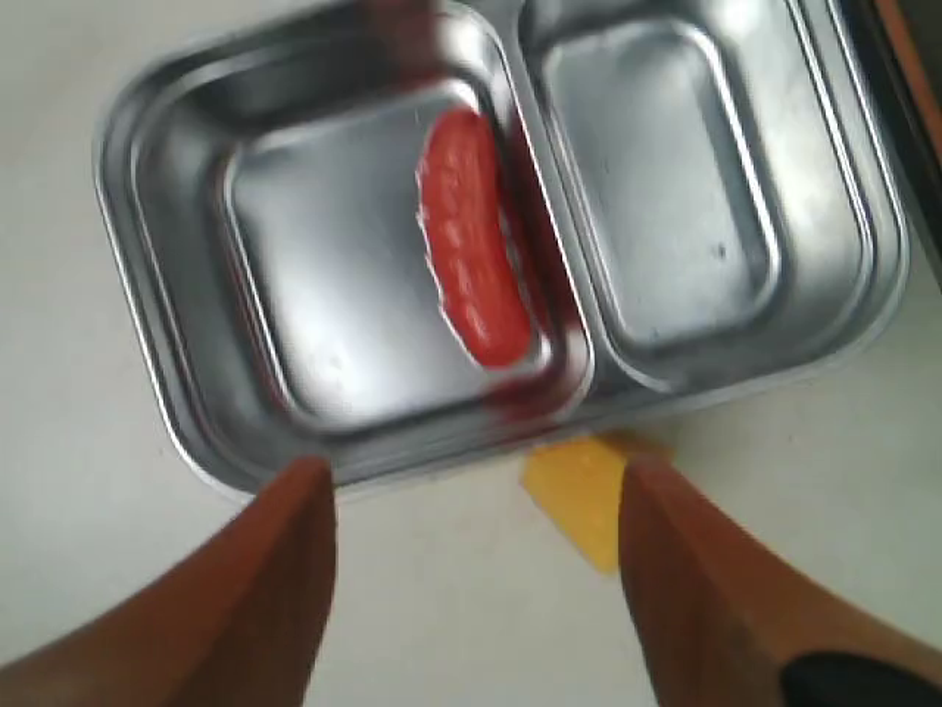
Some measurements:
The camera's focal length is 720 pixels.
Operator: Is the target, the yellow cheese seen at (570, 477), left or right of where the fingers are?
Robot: Right.
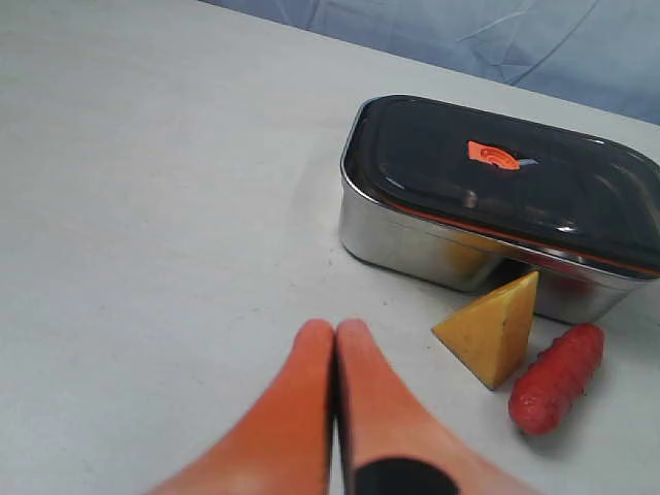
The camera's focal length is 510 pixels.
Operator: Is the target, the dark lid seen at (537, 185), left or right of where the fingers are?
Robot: Right.
